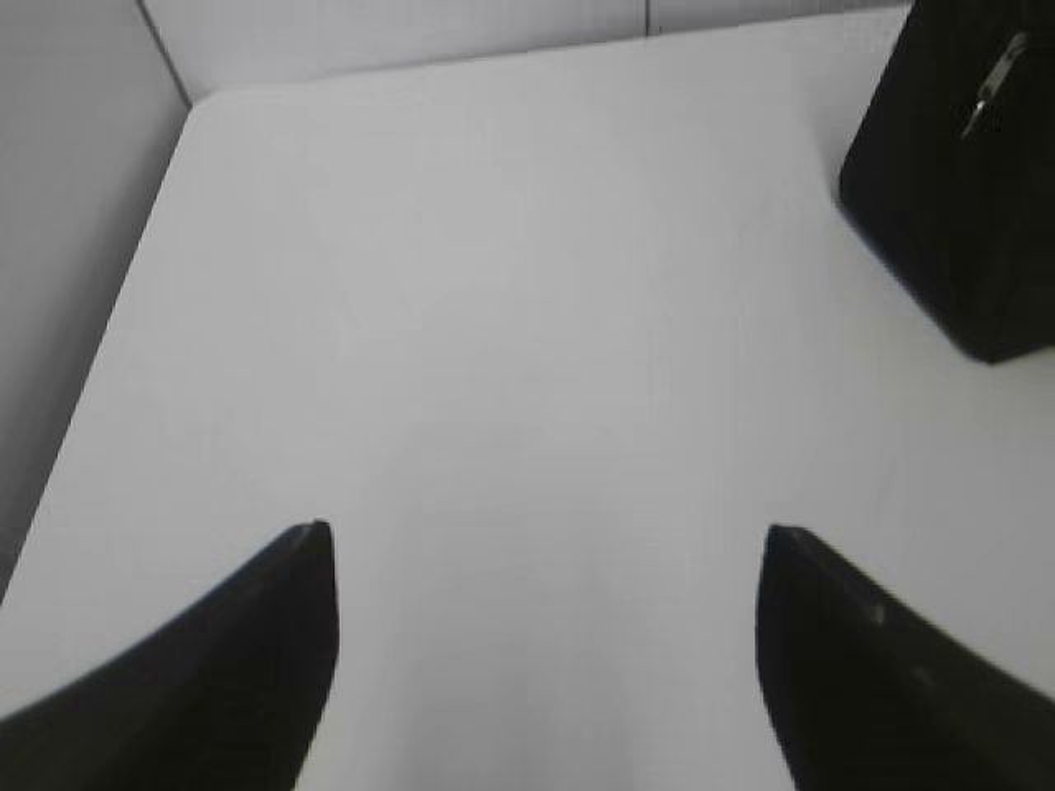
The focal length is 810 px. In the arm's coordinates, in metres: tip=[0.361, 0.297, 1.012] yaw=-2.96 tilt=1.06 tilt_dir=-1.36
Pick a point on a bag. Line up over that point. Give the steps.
Bag: pixel (965, 182)
Where the gripper would land: below the picture
Gap right in the picture ≈ 0.178 m
Gap up in the picture ≈ 0.239 m
Picture right, in the arm's axes = (cos(yaw), sin(yaw)) = (cos(-2.96), sin(-2.96)) = (-0.984, -0.181)
Picture up, in the arm's axes = (-sin(yaw), cos(yaw)) = (0.181, -0.984)
Move = gap right × picture right + gap up × picture up = 0.178 × (-0.984, -0.181) + 0.239 × (0.181, -0.984) = (-0.132, -0.267) m
Goal = tip + move = (0.361, 0.297) + (-0.132, -0.267) = (0.229, 0.030) m
Length of the move = √((-0.132)² + (-0.267)²) = 0.298 m
Already lined up (within 0.02 m)? 0.298 ≥ 0.02, so no
